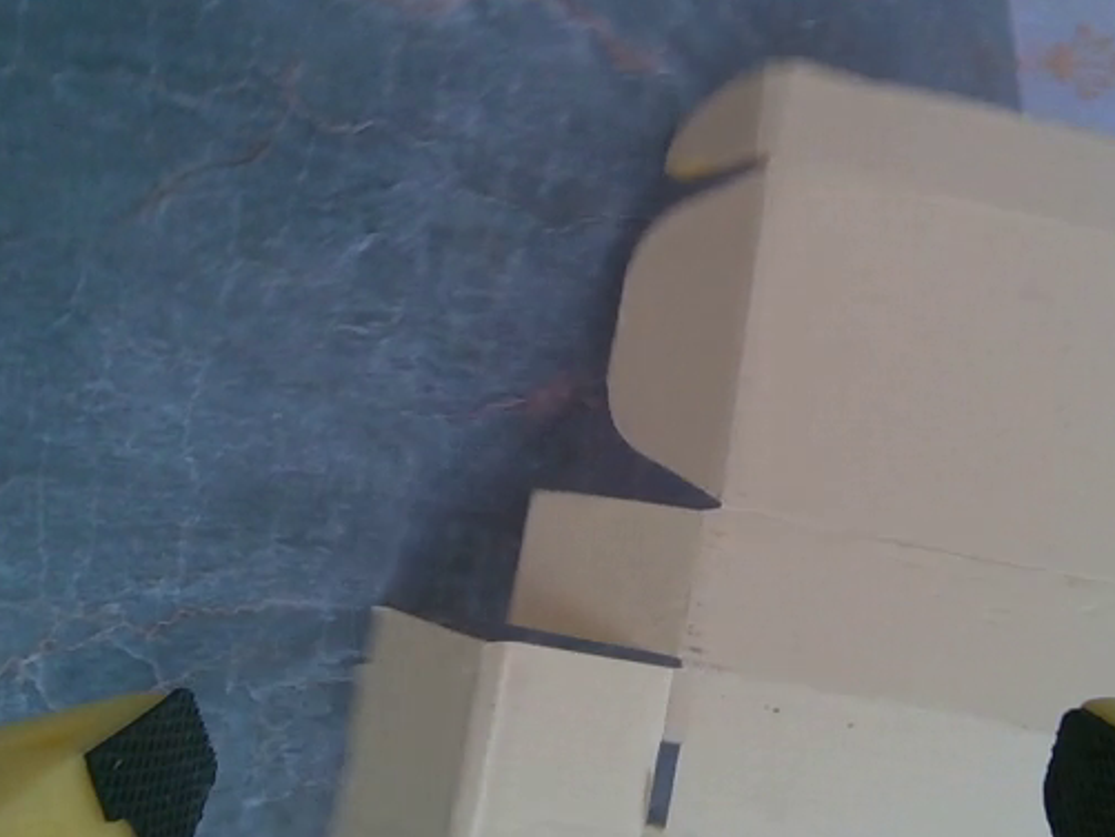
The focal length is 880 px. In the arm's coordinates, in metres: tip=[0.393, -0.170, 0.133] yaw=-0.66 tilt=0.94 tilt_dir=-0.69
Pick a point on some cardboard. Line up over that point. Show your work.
Cardboard: at (951, 349)
Spot straight below the gripper: (94, 430)
Error right in the image ~ 0.185 m
Error up in the image ~ -0.027 m, ignoring height (the point only appears above the landing spot because of the viewpoint)
Image right, in the arm's axes = (cos(yaw), sin(yaw)) = (cos(-0.66), sin(-0.66)) = (0.790, -0.613)
Image up, in the arm's axes = (-sin(yaw), cos(yaw)) = (0.613, 0.790)
Move = error right * image right + error up * image up = 0.185 * (0.790, -0.613) + (-0.027) * (0.613, 0.790) = (0.130, -0.135) m
New position = tip + move = (0.393, -0.170) + (0.130, -0.135) = (0.523, -0.305) m
Length of the move = sqrt(0.130**2 + (-0.135)**2) = 0.187 m
Lined up before moving (within 0.02 m)? 0.187 >= 0.02, so no
